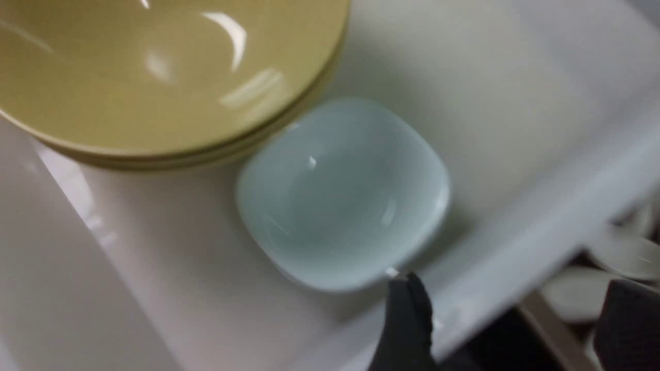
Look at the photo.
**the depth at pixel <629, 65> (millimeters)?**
373 millimeters

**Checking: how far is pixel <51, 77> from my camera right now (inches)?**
12.0 inches

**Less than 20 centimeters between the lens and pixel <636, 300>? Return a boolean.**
true

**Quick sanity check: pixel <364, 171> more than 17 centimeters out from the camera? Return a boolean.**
true

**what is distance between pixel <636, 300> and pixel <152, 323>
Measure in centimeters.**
29.4 centimeters

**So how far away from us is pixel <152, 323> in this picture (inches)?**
12.4 inches

